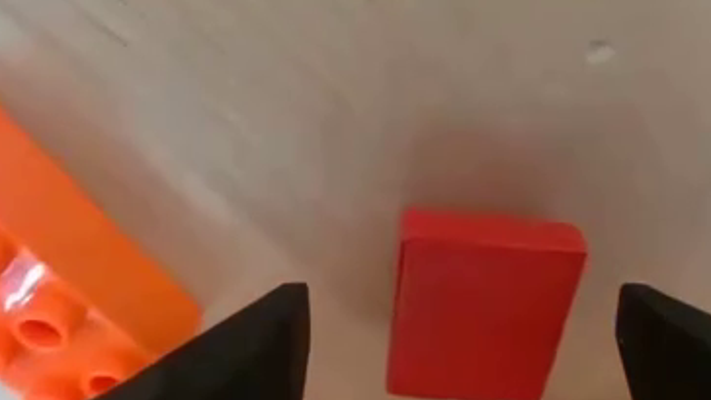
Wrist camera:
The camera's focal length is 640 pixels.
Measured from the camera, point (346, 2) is 3.9 inches away.
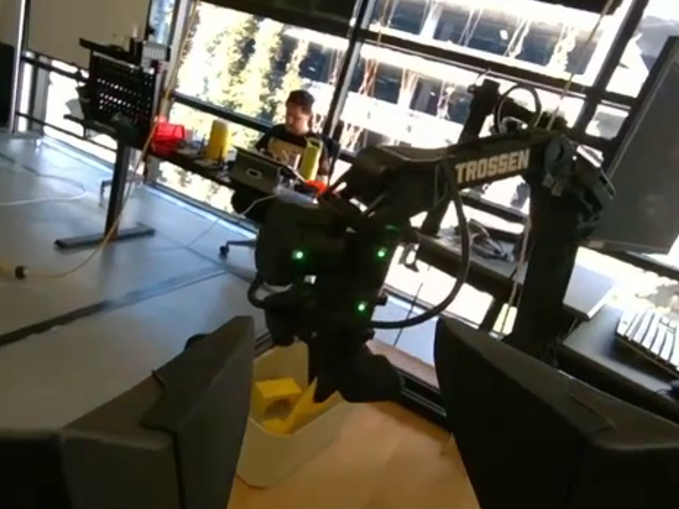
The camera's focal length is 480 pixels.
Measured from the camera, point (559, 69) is 120.6 inches away.
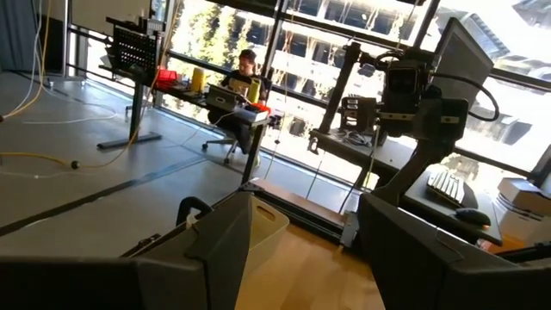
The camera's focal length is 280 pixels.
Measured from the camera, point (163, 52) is 89.4 inches away.
